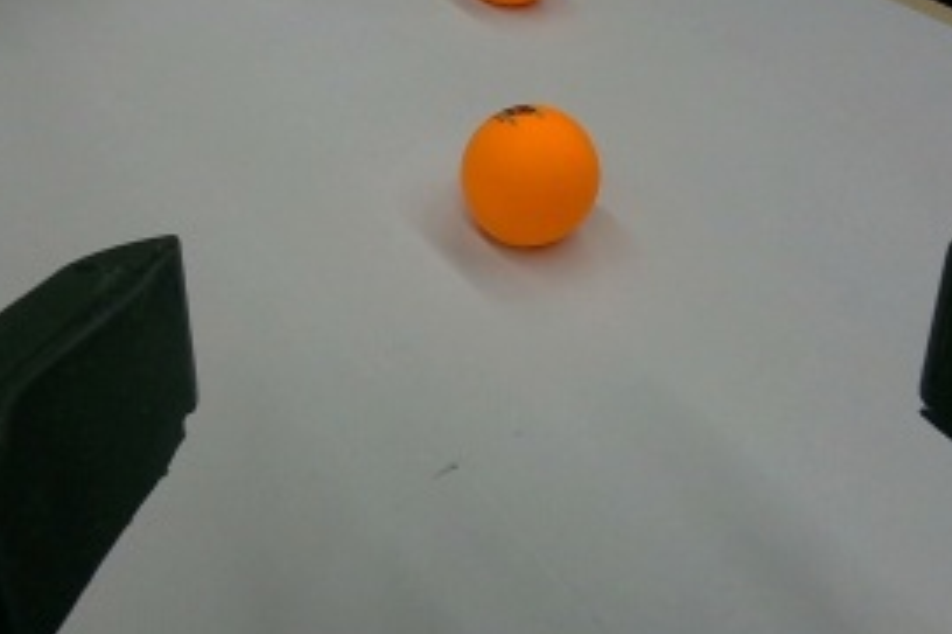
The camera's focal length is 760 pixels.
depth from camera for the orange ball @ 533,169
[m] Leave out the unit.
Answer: 0.201
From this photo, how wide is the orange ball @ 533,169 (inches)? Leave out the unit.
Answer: 1.4
